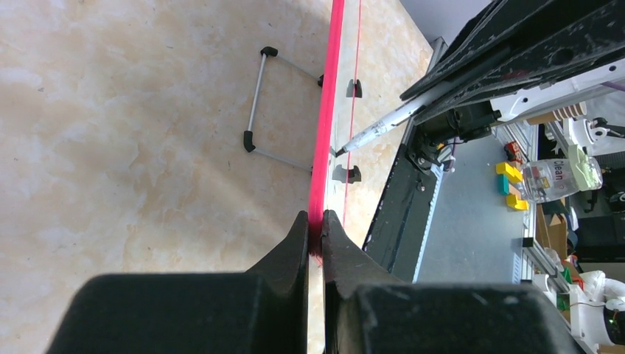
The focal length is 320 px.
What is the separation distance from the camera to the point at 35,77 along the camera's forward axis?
0.886ft

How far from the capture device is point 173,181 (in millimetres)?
325

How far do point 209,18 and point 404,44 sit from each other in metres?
0.451

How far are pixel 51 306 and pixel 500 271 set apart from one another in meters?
0.813

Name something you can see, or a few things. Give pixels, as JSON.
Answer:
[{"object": "thin wire stand", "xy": [257, 93]}]

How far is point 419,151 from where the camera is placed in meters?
0.614

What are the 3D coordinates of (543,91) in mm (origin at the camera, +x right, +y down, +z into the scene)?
(341, -129, 475)

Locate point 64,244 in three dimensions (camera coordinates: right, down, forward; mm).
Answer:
(-209, 55, 259)

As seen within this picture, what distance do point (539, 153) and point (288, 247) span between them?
4.671 ft

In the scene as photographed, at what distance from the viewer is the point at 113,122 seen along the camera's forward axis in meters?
0.301

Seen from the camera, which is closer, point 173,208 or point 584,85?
point 173,208

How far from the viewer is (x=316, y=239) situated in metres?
0.105

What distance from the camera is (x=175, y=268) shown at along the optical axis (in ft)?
1.014

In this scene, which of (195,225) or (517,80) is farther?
(195,225)

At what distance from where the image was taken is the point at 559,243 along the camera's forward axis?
1.051 metres

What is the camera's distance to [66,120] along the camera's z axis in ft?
0.911

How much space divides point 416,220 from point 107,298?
576 millimetres

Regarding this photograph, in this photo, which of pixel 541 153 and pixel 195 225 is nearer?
pixel 195 225
